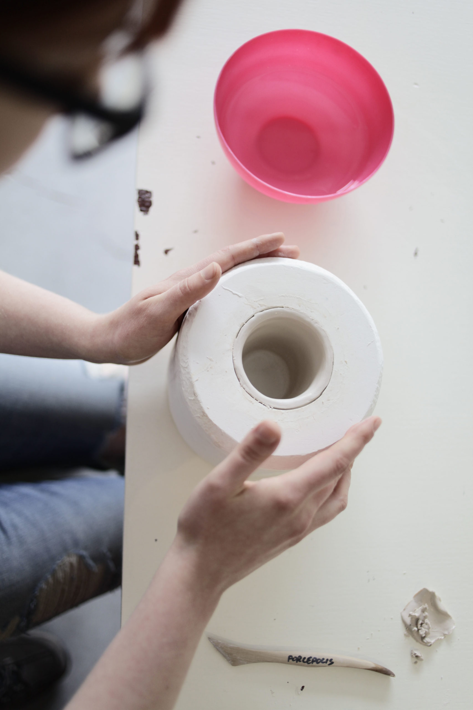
> Estimate, in the real 3D scene, the distance from the wooden pottery tool near 289,658 to the pink plastic bowl near 302,115. [centimeters] Round it. Answer in JSON.
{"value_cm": 49}
> Tell me the width of the dried clay crumb near 427,618 in the real world. [centimeters] Round it. Answer in JSON.
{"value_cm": 5}
> Not the length, the width: how wide is the pink plastic bowl near 302,115? [centimeters] Round it. Answer in JSON.
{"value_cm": 16}
> Before I go further, how long is the wooden pottery tool? [centimeters] Round it. Answer in JSON.
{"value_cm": 15}
